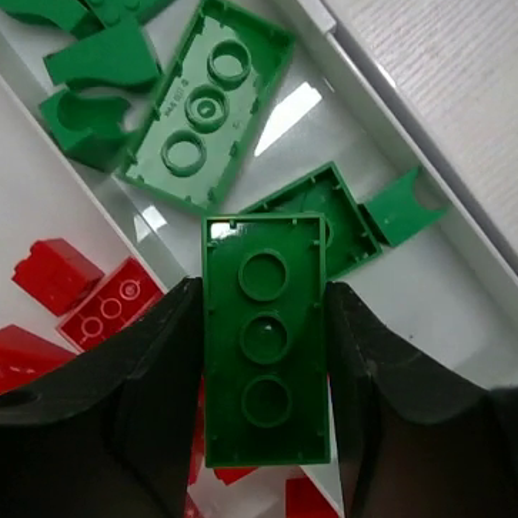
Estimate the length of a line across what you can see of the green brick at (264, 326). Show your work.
Actual size ≈ 6.2 cm
Edge pixels: (263, 214), (267, 464)
Size in pixels = √((267 − 263)² + (464 − 214)²) = 250 px
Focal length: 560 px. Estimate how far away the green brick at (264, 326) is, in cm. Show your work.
Depth = focal length × actual size / size in pixels = 560 × 6.2 / 250 = 13.9 cm
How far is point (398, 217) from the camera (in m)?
0.16
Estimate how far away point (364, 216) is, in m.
0.16
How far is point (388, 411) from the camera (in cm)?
6.4
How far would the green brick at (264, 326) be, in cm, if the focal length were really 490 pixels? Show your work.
Depth = focal length × actual size / size in pixels = 490 × 6.2 / 250 = 12.2 cm
